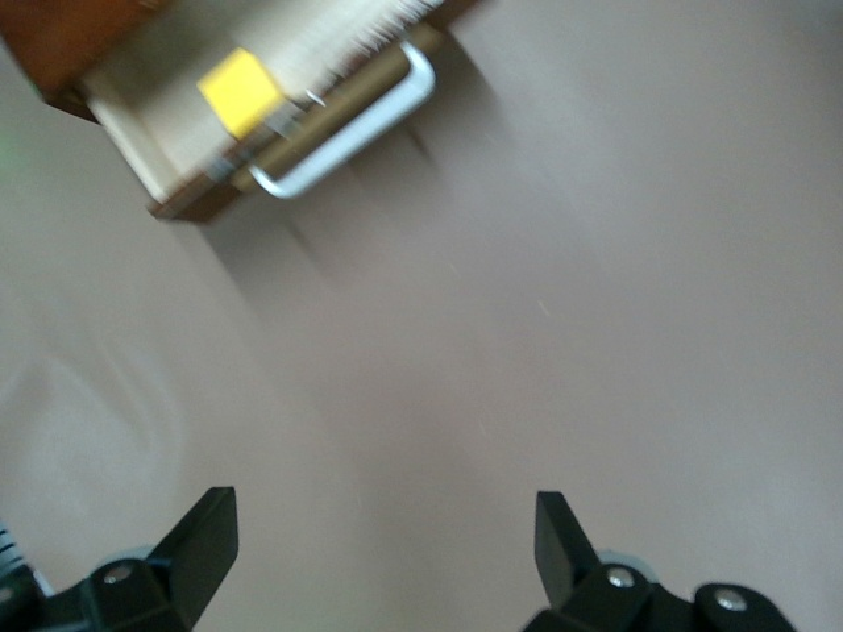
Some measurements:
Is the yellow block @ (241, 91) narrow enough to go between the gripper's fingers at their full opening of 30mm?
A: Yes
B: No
B

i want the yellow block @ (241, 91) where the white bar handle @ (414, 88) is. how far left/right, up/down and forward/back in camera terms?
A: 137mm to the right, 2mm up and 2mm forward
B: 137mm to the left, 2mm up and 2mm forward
A

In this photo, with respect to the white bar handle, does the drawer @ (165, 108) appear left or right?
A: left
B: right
A

